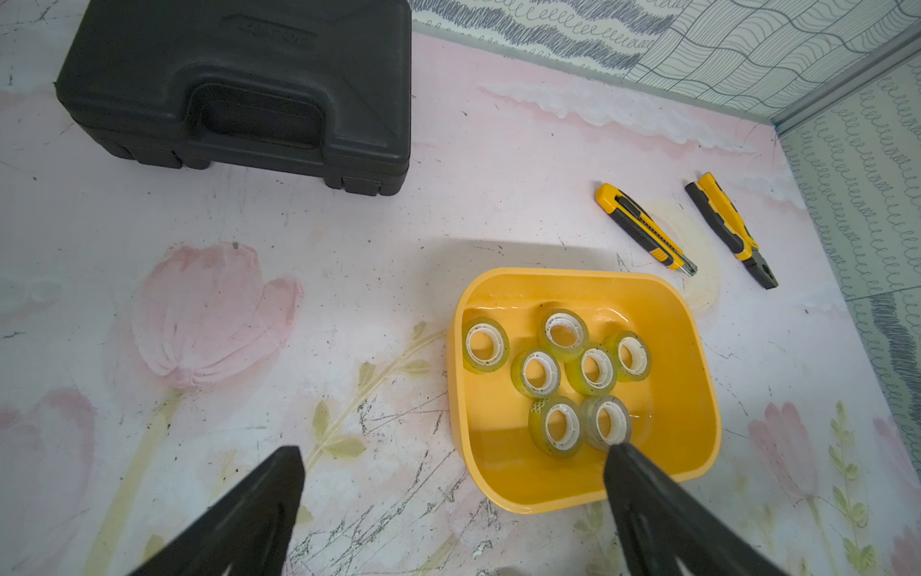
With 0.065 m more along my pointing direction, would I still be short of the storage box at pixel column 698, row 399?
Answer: Yes.
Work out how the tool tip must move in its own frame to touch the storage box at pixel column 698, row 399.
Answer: 0.227 m to the right / 0.139 m down / 0.159 m forward.
